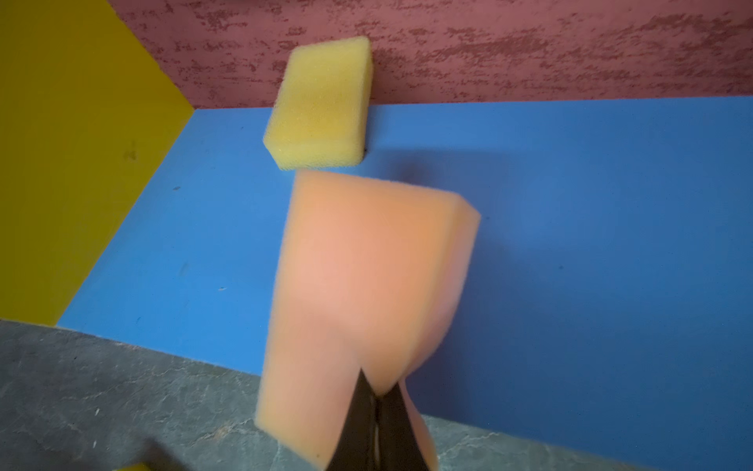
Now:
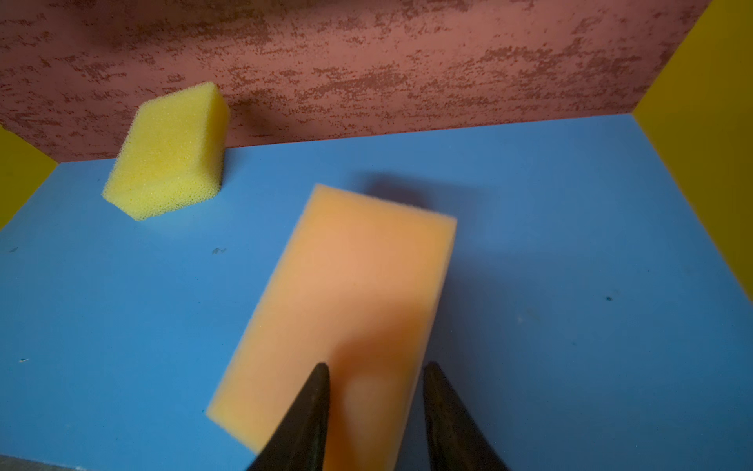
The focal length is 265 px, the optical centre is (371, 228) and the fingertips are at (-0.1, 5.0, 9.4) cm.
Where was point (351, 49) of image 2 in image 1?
[498, 8]
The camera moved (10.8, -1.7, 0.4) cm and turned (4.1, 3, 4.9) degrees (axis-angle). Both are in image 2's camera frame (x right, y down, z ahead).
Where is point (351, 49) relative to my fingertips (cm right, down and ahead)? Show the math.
In image 1: (498, 8)
Lens distortion: small
Without the rotation = (498, 8) rotated by (-4.1, -3, -4.9) degrees = (458, 34)
Parallax in x = 458 − 351 = 107 px
Pixels from centre = 458 − 371 = 87 px
Depth = (focal length × move right − pixels from centre × move ahead) ÷ parallax = (265 × 10.8 − 87 × 0.4) ÷ 107 = (2862 − 34.8) ÷ 107 = 2827.2 ÷ 107 = 26.4 cm
Right of the camera ≈ -2.0 cm
Down from the camera ≈ -16.8 cm
From the fingertips = (right, down, depth) − fingertips = (-2.0, -16.8, 26.4) − (-0.1, 5.0, 9.4) = (-1.9, -21.8, 17.0) cm
Is that point where the fingertips would close? no
